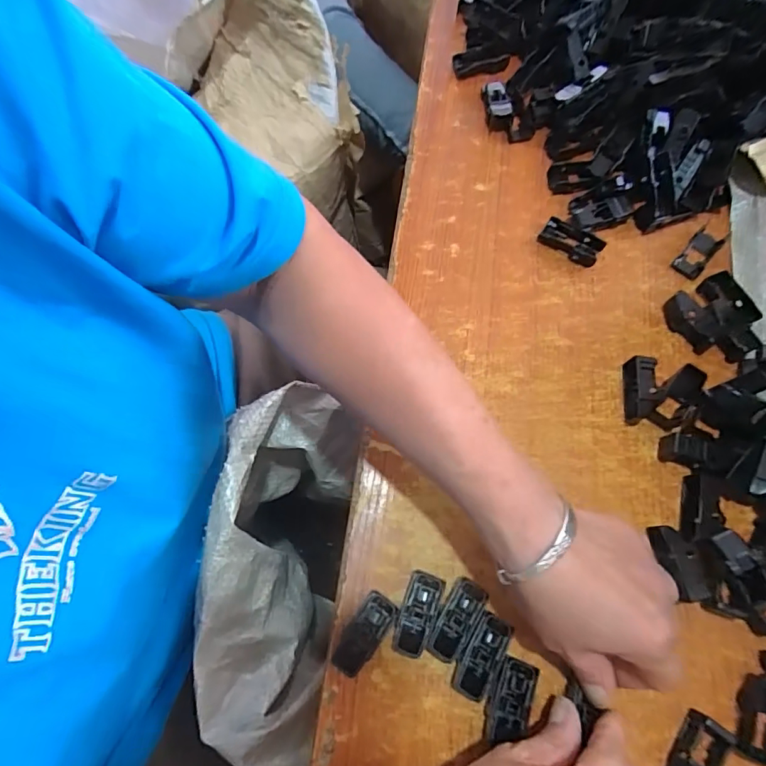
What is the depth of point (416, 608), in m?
0.303
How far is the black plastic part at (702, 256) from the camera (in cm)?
41.8
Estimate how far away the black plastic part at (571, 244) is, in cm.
41.8
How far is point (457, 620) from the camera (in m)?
0.303
